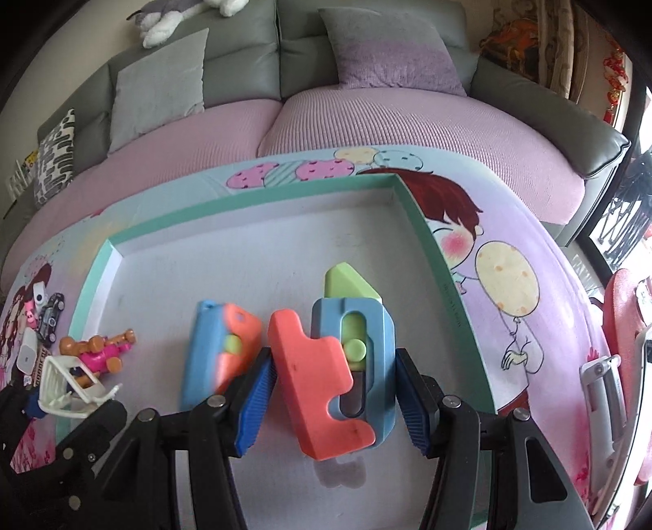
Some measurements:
Operator: what is distance of pixel (293, 495) to the camera
Report lengths in centimetres. Leave out the unit.
Robot: 9.5
Operator: Let me know the depth of pixel (263, 388). Report lengths in centimetres. Leave out the unit.
Robot: 9.6
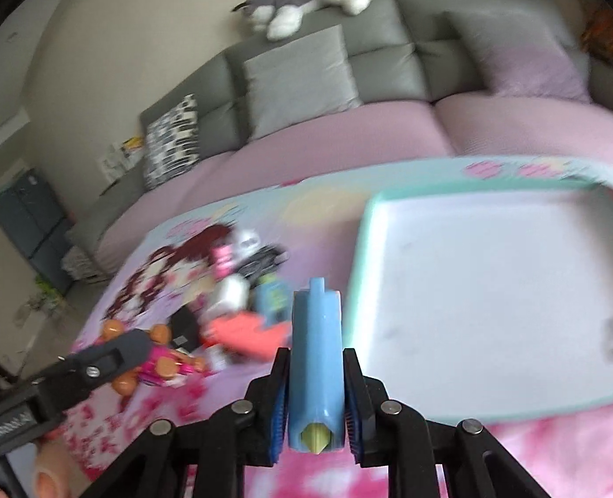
Operator: what is distance of pixel (509, 106) to the camera
Report lengths in centimetres. Leave out the unit.
Robot: 46.5
Operator: Let me know the depth of pixel (248, 289). Report lengths in centimetres. Leave out the unit.
Robot: 28.7
